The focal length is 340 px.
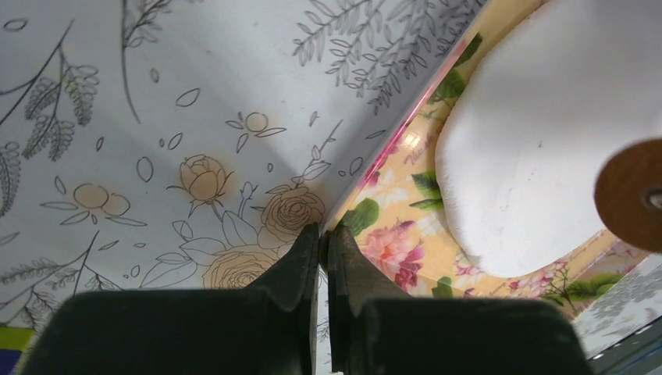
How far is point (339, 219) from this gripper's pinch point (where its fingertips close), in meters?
0.010

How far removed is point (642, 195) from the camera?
8.9 centimetres

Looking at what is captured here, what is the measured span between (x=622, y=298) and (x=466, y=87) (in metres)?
0.270

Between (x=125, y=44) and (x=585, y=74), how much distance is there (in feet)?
0.544

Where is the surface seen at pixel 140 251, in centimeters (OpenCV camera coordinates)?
(-7.8, 2.4, 13.4)

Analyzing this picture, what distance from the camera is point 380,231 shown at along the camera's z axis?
15.8cm

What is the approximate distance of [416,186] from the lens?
0.488 feet

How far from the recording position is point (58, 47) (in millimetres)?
93

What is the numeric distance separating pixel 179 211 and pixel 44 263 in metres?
0.054

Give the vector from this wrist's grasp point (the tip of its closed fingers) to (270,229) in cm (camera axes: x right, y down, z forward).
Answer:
(-2.5, -0.2, -0.4)

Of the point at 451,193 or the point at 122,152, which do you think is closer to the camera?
the point at 122,152

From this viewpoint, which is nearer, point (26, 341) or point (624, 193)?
point (624, 193)

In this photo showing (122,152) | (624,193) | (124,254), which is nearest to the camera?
(624,193)

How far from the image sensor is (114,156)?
113 millimetres

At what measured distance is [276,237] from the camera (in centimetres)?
14.8

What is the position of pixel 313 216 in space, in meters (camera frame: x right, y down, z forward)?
(-0.008, 0.011, 0.148)

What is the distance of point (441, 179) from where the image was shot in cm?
14.7

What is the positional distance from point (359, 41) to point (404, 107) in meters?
0.032

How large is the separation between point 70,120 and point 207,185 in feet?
0.151

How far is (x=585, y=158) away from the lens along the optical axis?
152 millimetres

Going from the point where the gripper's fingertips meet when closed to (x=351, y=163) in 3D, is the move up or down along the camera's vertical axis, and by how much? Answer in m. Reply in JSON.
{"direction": "up", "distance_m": 0.030}

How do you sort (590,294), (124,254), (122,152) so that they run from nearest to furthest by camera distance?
1. (122,152)
2. (124,254)
3. (590,294)

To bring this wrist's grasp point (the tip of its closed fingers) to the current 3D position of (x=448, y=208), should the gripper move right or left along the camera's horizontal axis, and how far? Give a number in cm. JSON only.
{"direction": "right", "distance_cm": 5.6}

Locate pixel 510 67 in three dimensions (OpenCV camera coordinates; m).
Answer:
(0.068, -0.047, 0.128)

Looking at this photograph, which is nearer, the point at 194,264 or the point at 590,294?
the point at 194,264

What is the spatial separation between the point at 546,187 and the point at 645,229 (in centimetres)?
7.1

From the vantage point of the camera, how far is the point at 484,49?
0.412 ft
